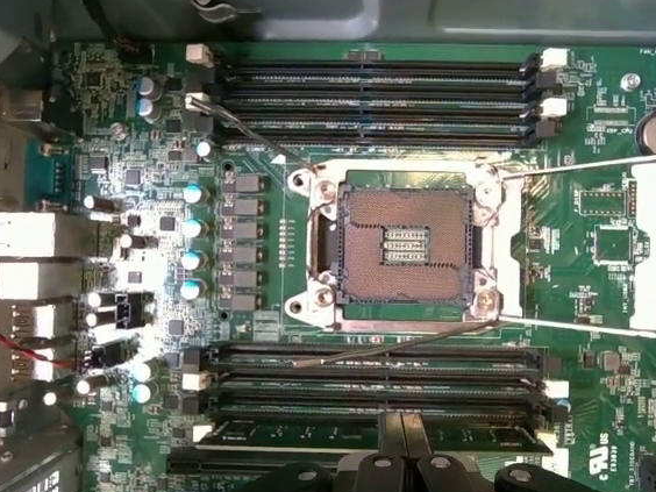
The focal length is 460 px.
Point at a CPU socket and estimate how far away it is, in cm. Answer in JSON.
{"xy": [410, 236], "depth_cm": 20.3}
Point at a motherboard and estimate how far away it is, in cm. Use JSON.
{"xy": [508, 206], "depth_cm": 19.4}
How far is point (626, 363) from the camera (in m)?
0.201
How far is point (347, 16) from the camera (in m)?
0.194
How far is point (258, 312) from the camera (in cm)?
20.5
